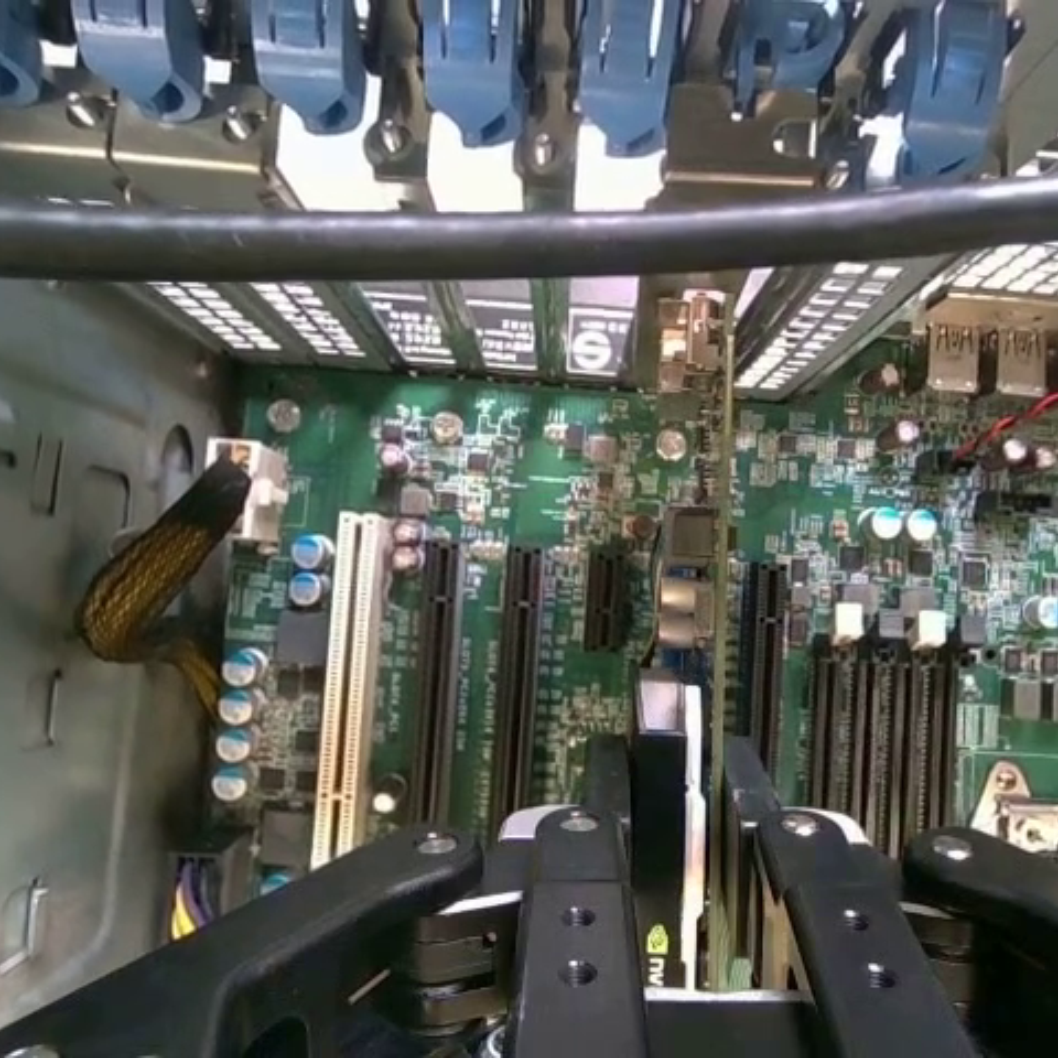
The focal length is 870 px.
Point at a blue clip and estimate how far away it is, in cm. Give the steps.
Location: (472, 69)
Opposite edges: (425, 74), (520, 72)
Size in the image = sqrt((520 - 425)**2 + (74 - 72)**2) = 95 px
Physical size ~ 1.2 cm
Depth = focal length * physical size / size in the image = 870 * 1.2 / 95 = 11.0 cm
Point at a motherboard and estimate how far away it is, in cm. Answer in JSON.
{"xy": [999, 549], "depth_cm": 23.0}
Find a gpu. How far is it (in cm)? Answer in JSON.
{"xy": [688, 583], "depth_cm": 15.7}
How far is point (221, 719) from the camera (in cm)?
21.2
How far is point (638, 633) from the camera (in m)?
0.223
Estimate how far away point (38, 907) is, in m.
0.161
